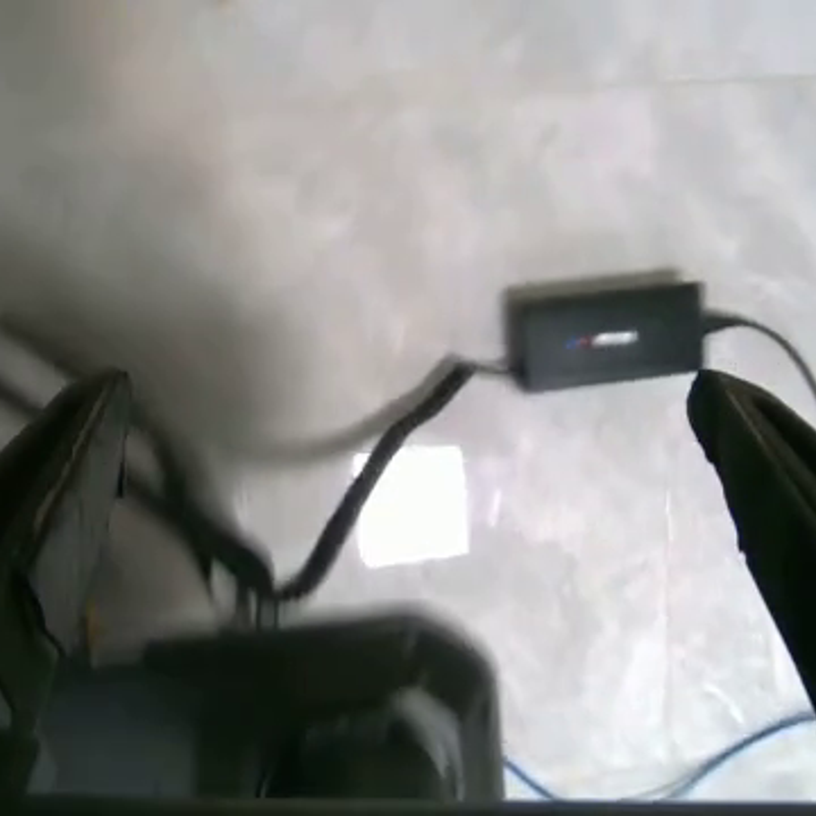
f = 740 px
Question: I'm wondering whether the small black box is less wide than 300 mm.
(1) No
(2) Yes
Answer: (2) Yes

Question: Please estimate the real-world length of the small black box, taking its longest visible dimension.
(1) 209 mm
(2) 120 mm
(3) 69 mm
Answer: (1) 209 mm

